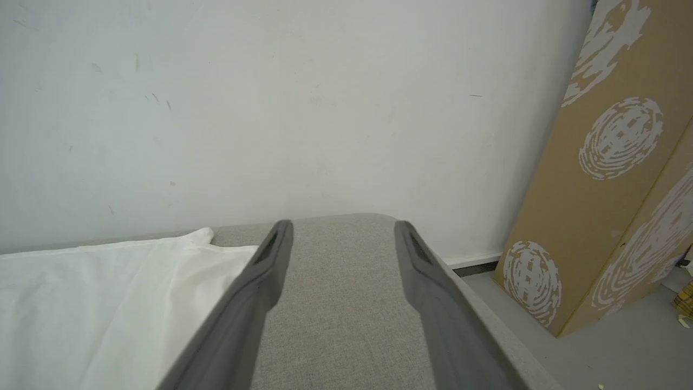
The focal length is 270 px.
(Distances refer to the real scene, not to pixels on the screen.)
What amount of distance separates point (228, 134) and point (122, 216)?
273mm

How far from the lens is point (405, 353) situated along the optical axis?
257 millimetres

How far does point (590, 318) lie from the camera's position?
67.2cm

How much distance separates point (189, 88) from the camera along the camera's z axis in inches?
17.83

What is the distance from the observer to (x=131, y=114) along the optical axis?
0.446 m

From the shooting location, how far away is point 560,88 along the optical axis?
0.672m

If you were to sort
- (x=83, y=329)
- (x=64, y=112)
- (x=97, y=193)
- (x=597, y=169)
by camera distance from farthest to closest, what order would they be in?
(x=597, y=169)
(x=97, y=193)
(x=64, y=112)
(x=83, y=329)

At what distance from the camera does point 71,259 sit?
34.7 centimetres

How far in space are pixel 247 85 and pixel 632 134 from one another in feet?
2.481

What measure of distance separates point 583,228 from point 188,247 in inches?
31.84

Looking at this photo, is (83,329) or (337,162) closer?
(83,329)

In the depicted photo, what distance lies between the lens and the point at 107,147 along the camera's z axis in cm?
45.7

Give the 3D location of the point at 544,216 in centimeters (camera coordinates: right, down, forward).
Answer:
(53.0, 6.3, 68.9)

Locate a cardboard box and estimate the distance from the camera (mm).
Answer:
[606, 190], 550 mm

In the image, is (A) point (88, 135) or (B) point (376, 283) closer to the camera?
(B) point (376, 283)

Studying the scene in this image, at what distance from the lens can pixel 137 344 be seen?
23.6 centimetres

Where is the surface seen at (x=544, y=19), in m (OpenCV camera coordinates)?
(0.454, -0.392, 0.575)

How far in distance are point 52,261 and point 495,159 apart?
0.907 meters
